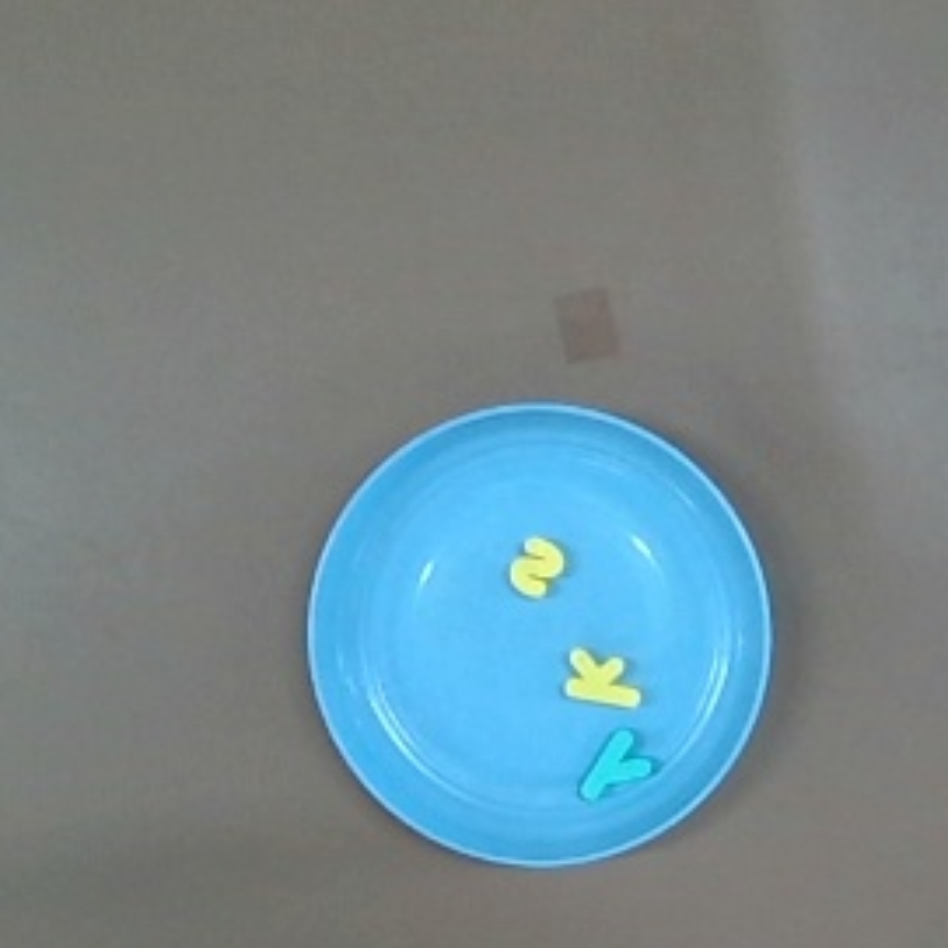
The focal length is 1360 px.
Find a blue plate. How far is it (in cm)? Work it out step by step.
Pixel: (407, 694)
Edges: (309, 634), (771, 634)
Size in pixels = 771 − 309 = 462 px
True size ≈ 19.8 cm
Distance = focal length × true size / size in pixels = 1360 × 19.8 / 462 = 58.3 cm
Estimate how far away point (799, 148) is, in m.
0.58
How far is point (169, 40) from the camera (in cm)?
58.9
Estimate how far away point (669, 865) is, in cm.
60.5
